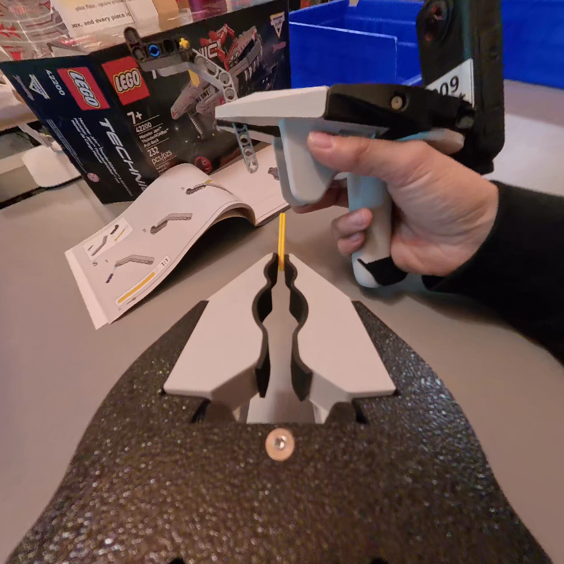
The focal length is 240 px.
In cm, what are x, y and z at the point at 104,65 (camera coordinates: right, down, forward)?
(-15.2, -18.6, 20.3)

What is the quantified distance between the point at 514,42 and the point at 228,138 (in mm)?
551

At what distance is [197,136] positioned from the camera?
295mm

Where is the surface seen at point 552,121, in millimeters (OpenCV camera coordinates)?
(400, -236, 349)

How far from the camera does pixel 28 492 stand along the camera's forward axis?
0.474 feet

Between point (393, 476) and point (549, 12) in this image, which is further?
point (549, 12)

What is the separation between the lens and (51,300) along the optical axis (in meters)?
0.228

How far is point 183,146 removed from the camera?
287 millimetres

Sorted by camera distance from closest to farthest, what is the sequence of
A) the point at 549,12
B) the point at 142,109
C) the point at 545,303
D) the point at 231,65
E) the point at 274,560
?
the point at 274,560 < the point at 545,303 < the point at 142,109 < the point at 231,65 < the point at 549,12

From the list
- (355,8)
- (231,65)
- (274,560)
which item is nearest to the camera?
(274,560)

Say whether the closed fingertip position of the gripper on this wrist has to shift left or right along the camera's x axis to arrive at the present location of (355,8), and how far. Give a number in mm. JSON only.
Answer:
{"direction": "right", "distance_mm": 150}

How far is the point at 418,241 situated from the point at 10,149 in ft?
9.029

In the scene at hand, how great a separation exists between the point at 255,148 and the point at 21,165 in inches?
15.33

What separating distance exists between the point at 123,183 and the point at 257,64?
0.231 m

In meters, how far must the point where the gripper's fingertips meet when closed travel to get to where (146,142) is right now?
0.225

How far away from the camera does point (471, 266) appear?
15.6 centimetres

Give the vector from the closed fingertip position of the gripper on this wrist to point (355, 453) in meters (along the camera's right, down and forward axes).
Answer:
(0.015, 0.050, -0.104)

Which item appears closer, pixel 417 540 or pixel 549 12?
pixel 417 540

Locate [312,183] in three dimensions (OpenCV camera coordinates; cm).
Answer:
(1.9, -6.2, 15.0)

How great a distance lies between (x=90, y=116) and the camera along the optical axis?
0.757ft

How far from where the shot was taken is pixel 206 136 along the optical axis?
304mm

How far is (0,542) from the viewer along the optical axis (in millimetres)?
132

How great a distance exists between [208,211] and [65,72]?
164mm

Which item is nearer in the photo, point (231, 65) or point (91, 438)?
point (91, 438)

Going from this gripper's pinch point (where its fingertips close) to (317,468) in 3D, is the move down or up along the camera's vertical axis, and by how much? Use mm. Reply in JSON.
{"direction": "down", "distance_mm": 51}

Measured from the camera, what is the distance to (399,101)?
12.5 centimetres

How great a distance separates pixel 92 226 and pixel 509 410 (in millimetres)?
426
